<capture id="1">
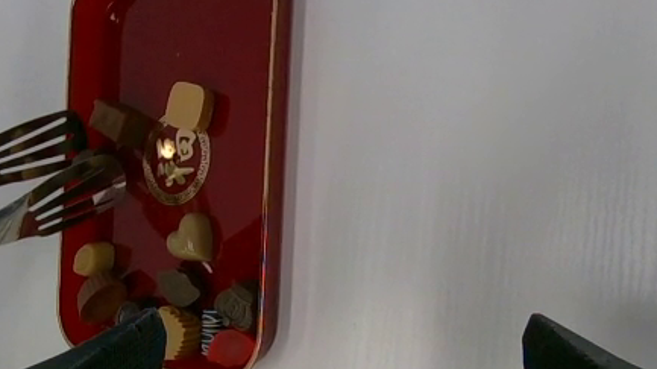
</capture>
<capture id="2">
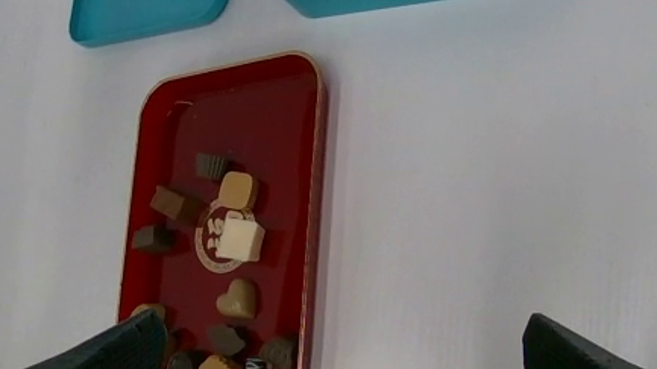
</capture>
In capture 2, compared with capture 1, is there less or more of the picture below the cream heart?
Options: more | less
less
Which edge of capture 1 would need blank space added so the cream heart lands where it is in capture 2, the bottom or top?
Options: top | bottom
top
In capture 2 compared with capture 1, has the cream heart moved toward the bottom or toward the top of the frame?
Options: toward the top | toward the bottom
toward the bottom
